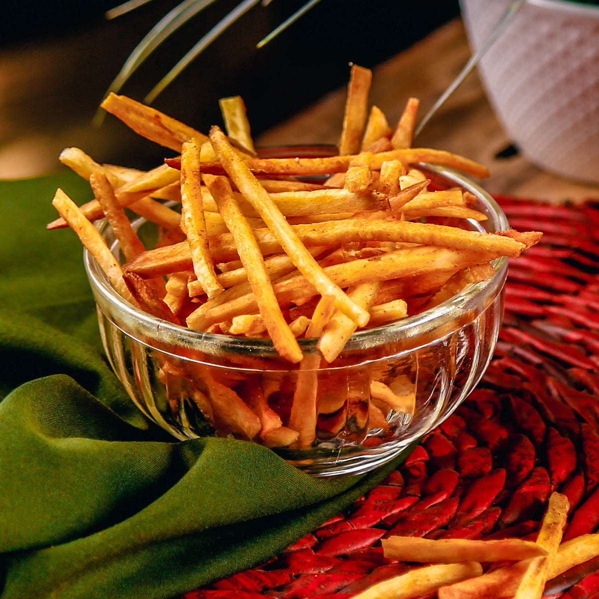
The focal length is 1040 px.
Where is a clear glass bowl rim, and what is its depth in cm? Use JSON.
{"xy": [308, 345], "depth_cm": 29.2}
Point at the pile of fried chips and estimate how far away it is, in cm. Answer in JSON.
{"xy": [285, 249], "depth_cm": 29.3}
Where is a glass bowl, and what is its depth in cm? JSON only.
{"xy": [344, 383], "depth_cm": 30.7}
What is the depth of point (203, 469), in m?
0.31
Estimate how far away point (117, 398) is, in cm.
38.0
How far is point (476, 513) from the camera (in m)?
0.34
